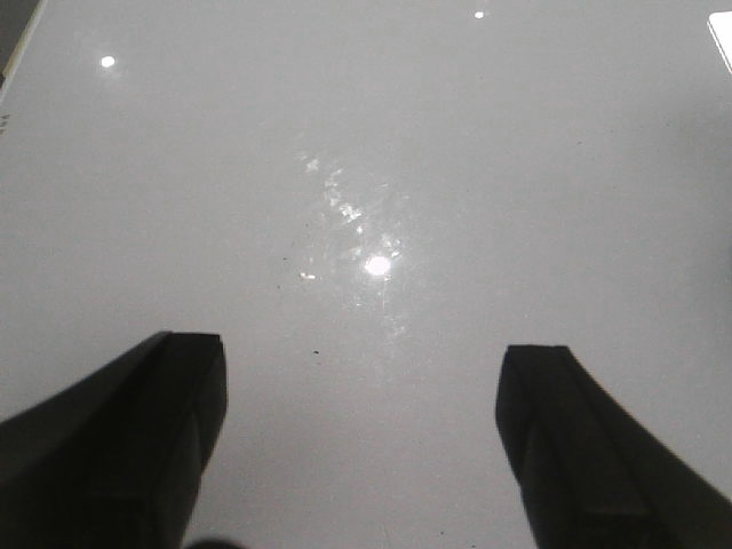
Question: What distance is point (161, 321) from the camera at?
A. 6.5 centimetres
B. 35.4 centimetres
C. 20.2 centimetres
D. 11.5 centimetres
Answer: B

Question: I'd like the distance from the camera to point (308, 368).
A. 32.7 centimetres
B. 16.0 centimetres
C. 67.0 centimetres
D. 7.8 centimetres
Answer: A

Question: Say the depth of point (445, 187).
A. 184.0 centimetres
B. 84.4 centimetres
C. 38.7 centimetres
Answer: C

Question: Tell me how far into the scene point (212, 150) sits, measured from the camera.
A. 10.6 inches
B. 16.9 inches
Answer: B

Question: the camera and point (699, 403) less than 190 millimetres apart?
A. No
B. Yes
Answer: A

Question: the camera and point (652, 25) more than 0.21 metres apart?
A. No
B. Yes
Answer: B

